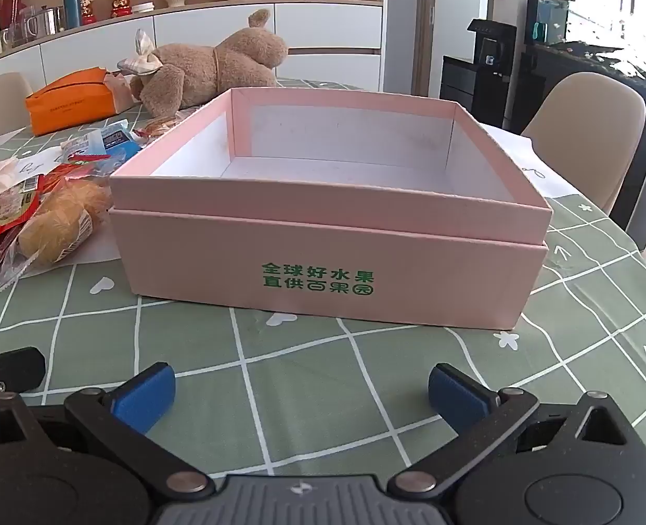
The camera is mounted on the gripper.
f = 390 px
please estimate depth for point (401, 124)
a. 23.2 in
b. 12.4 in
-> b.
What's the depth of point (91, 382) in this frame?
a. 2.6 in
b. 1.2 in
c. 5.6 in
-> c.
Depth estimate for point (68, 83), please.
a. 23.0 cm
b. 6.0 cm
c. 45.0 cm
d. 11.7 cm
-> c.
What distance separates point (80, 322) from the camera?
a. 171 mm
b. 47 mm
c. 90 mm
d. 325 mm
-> a.
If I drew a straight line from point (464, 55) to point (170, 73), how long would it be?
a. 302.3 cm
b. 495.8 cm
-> a.
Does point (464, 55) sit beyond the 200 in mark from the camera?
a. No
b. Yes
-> a.
